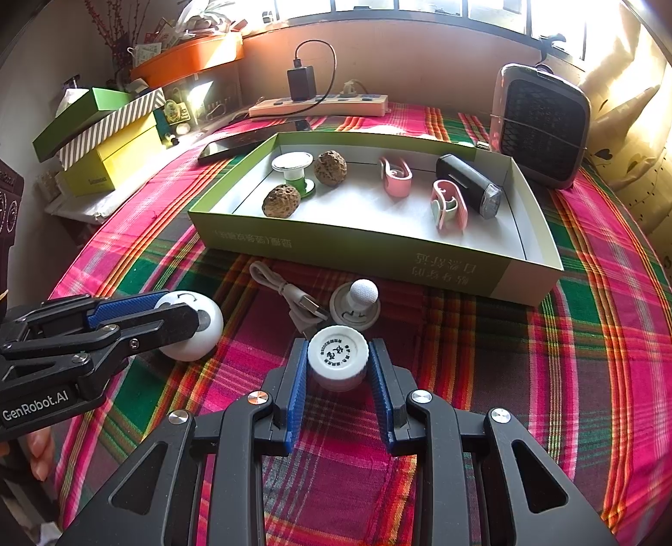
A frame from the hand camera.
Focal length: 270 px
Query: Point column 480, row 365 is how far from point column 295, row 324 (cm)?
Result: 10.1 centimeters
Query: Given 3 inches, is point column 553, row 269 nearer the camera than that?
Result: no
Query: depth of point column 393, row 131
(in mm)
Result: 319 millimeters
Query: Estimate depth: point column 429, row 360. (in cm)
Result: 12.3 centimeters
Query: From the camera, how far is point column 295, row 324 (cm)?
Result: 14.0 centimeters
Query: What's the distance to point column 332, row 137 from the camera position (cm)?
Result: 24.0 centimeters
